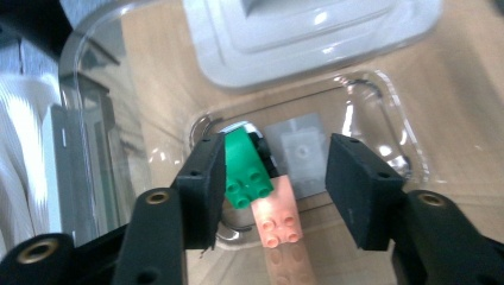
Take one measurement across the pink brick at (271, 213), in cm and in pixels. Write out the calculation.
Physical size ≈ 3.3 cm
Edge pixels: (254, 218), (297, 206)
Apparent size = √((297 − 254)² + (218 − 206)²) = 45 px
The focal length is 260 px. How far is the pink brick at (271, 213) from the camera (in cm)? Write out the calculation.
Depth = focal length × physical size ÷ apparent size = 260 × 3.3 ÷ 45 = 19.1 cm
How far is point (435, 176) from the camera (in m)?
0.22
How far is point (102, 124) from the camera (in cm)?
13.6
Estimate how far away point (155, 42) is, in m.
0.27
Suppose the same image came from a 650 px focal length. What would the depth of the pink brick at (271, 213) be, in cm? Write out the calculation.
Depth = focal length × physical size ÷ apparent size = 650 × 3.3 ÷ 45 = 47.7 cm
